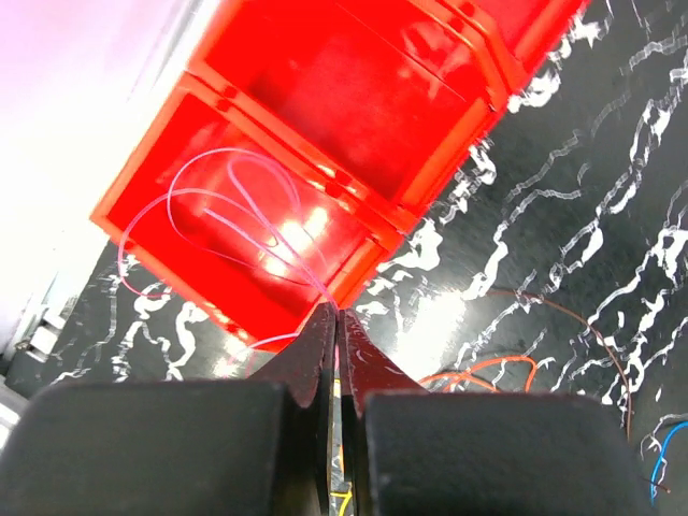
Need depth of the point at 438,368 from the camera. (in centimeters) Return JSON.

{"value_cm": 34.7}

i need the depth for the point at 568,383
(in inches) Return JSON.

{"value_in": 13.3}

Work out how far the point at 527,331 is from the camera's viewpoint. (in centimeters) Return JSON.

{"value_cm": 33.7}

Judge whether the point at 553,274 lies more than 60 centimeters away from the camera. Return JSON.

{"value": false}

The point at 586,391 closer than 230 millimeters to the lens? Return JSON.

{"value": false}

